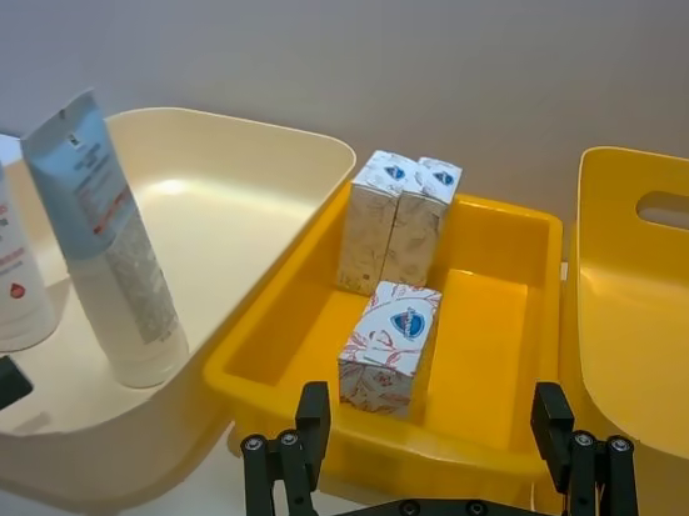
(1) How wide is the cream carton at (379,184), so I know how far to open the claw (centimeters)?
Solution: 3 cm
(2) From the image, estimate how long the cream carton at (379,184) really is. [centimeters]
Solution: 11 cm
(3) Give me the direct distance from the cream carton at (379,184) to the small carton at (388,355). [centimeters]
Solution: 16 cm
